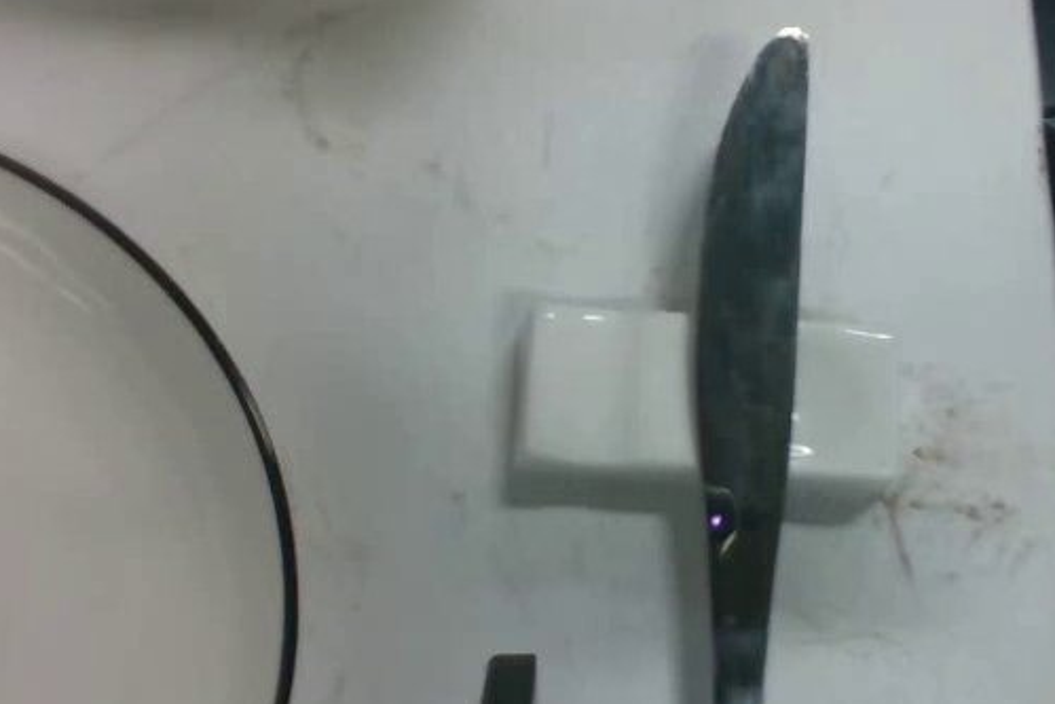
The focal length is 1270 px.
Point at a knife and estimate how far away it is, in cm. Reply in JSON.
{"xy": [751, 239], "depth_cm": 23.7}
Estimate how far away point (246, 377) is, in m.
0.247
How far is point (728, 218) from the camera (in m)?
0.239
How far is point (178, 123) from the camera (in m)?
0.255
